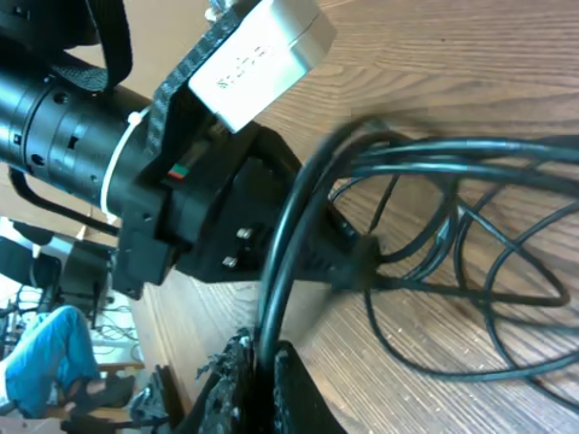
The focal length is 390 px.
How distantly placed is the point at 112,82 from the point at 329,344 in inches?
11.21

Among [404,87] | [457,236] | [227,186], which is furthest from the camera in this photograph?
[404,87]

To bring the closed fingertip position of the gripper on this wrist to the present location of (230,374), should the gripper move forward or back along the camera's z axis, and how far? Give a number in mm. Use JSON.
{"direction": "back", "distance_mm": 23}

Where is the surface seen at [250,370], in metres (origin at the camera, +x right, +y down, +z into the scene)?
(-0.008, 0.030, 0.077)

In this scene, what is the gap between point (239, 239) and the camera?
170 mm

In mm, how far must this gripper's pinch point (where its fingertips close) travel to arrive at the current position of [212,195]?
64

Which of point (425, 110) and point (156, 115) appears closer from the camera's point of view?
point (156, 115)

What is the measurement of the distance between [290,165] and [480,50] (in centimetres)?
24.6

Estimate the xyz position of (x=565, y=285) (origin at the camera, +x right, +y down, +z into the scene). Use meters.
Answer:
(0.162, 0.040, 0.237)

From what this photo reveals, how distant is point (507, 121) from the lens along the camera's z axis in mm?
293

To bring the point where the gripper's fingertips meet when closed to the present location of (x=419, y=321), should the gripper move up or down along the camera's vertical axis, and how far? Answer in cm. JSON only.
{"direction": "down", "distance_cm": 4.4}

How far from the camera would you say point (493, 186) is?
0.286m

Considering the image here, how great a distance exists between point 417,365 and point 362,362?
5.1 cm

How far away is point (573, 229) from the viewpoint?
242 millimetres

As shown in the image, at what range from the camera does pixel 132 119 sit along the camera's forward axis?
0.521 feet

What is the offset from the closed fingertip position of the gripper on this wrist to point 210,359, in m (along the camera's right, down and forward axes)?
(-0.098, 0.151, 0.409)

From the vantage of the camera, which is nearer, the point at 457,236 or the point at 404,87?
the point at 457,236

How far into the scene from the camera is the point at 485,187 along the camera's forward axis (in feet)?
0.954

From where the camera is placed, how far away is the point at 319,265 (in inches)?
7.41

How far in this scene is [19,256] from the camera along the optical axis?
3.314 metres

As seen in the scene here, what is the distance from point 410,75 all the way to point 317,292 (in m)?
0.229

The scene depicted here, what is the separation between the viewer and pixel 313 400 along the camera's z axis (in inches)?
2.53

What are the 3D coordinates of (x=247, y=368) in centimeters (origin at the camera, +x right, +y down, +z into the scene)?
(-0.8, 3.0, 7.7)

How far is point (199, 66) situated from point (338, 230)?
0.320 ft

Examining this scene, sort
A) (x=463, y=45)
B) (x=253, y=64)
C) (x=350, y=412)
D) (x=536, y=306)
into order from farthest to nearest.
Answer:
(x=463, y=45)
(x=350, y=412)
(x=536, y=306)
(x=253, y=64)

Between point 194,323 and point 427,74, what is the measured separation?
43.8 cm
